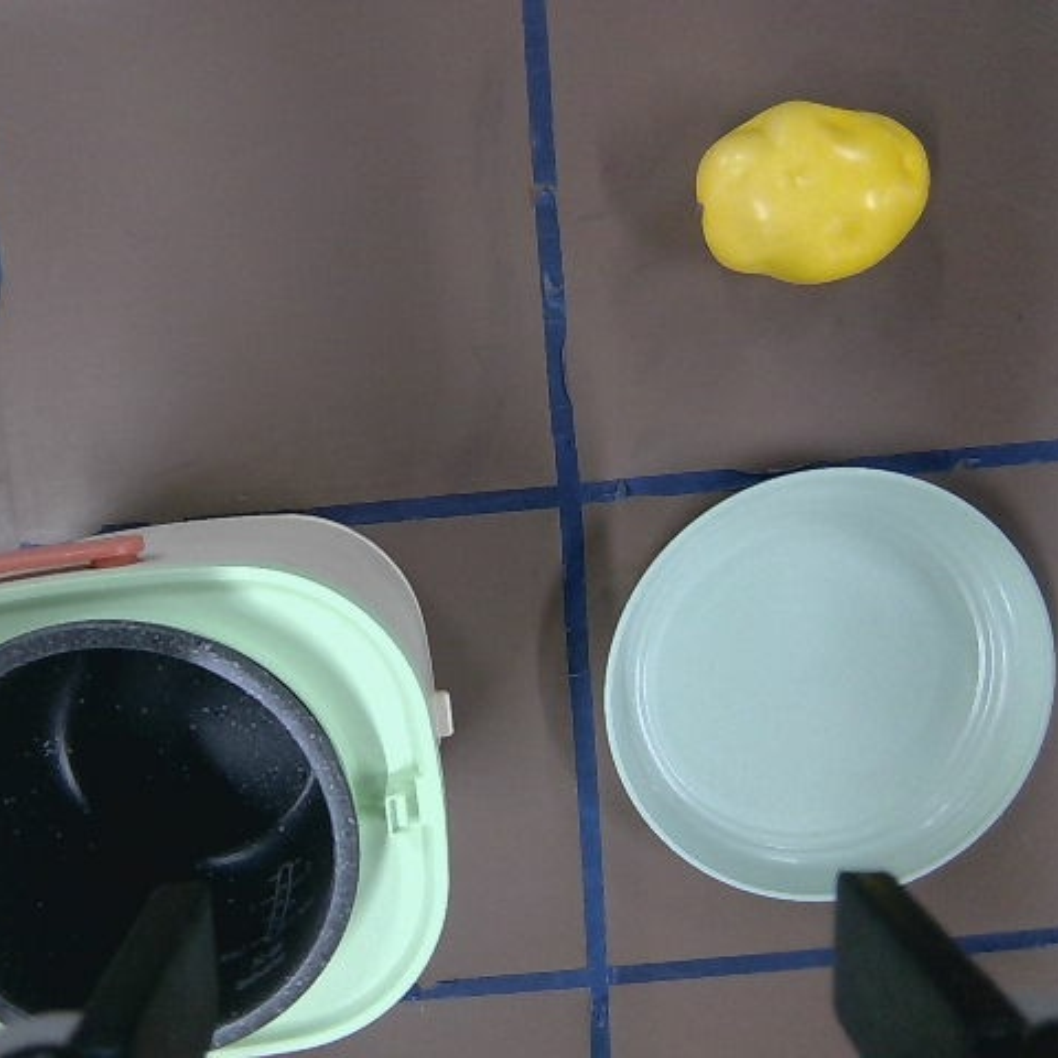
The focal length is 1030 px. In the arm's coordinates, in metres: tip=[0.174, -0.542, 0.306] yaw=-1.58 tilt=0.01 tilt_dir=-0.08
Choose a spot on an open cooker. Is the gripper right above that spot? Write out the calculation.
Open cooker: at (128, 816)
Going straight down, the gripper lands at: (469, 590)
Gap right in the image ≈ -0.133 m
Gap up in the image ≈ -0.071 m
Image right, in the arm's axes = (cos(yaw), sin(yaw)) = (cos(-1.58), sin(-1.58)) = (-0.009, -1.000)
Image up, in the arm's axes = (-sin(yaw), cos(yaw)) = (1.000, -0.009)
Move = gap right · image right + gap up · image up = -0.133 · (-0.009, -1.000) + (-0.071) · (1.000, -0.009) = (-0.070, 0.134) m
Target = tip + move = (0.174, -0.542) + (-0.070, 0.134) = (0.104, -0.408) m
Distance to move = √((-0.070)² + 0.134²) = 0.151 m
Lined up (within 0.02 m)? 0.151 ≥ 0.02, so no
